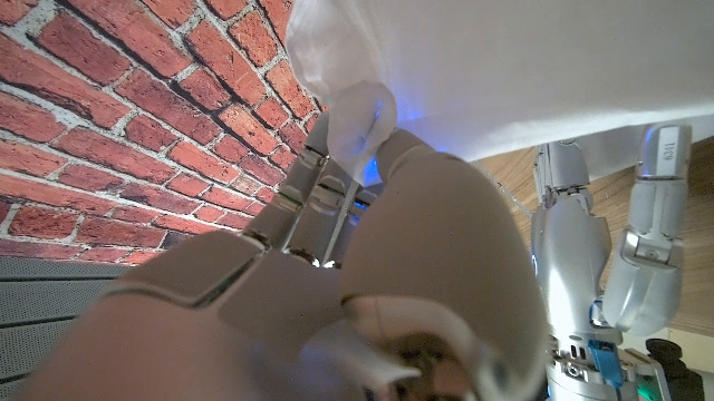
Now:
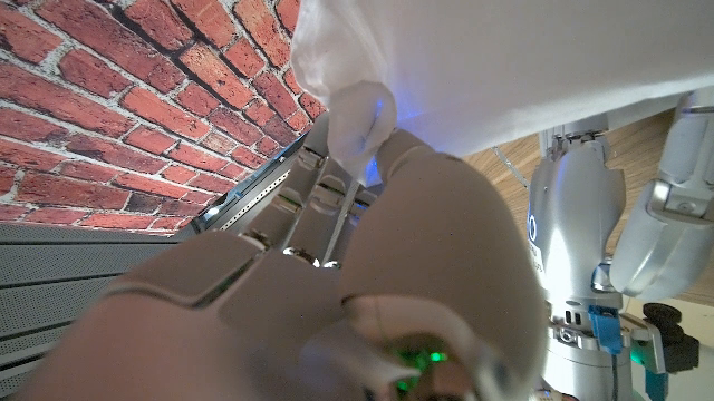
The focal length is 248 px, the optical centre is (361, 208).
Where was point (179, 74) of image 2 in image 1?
[216, 128]
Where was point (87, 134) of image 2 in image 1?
[138, 182]
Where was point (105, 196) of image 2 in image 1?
[145, 236]
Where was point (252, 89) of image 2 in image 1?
[277, 138]
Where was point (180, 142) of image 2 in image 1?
[212, 185]
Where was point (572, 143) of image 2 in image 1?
[560, 194]
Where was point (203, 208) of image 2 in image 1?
hidden
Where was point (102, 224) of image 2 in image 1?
[139, 261]
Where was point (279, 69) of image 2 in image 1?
[301, 120]
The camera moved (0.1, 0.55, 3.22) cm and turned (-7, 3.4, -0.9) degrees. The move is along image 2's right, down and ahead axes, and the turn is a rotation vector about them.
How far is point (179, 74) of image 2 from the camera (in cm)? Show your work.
In image 1: (216, 128)
Lens distortion: small, but non-square pixels can throw off triangulation
Depth: about 49.1 cm
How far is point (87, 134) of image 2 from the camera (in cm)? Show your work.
In image 1: (138, 182)
Lens distortion: small
With the camera's turn undone = (138, 182) rotated by (7, -3.4, 0.9) degrees = (105, 144)
Disparity in x = 105 - 87 = 18 px
Pixels from centre = 105 - 361 = -256 px
Depth = (focal length * move right - pixels from centre * move ahead) / disparity = (248 * 0.1 - (-256) * 3.22) / 18 = (24.8 - (-824.32)) / 18 = 849.12 / 18 = 47.2 cm
